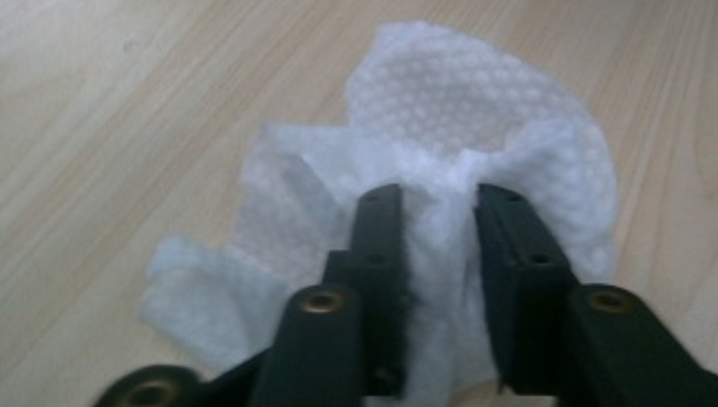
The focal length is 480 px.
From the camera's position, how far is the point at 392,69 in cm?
10.8

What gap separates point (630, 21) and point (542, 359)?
0.409 ft

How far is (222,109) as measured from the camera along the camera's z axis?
13.7 centimetres

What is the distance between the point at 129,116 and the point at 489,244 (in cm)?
10.6

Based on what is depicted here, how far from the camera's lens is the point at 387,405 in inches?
3.37

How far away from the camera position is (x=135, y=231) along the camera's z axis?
0.122 meters

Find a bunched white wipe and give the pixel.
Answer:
(467,142)

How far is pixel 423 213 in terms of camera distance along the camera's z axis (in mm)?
96

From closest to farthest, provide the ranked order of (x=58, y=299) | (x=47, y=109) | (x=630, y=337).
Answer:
(x=630, y=337) → (x=58, y=299) → (x=47, y=109)

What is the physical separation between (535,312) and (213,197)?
8.5 cm

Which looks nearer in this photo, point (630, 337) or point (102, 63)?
point (630, 337)

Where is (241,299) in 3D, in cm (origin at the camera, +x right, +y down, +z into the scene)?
(-2.3, 1.9, 9.7)

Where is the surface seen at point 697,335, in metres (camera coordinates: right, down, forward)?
(0.079, 0.031, 0.105)

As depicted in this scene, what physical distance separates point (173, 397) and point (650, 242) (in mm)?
112

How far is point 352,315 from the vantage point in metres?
0.066

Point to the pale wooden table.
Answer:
(91, 65)

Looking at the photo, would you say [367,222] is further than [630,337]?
Yes

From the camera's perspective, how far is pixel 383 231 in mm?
84

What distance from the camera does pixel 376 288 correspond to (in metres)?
0.074
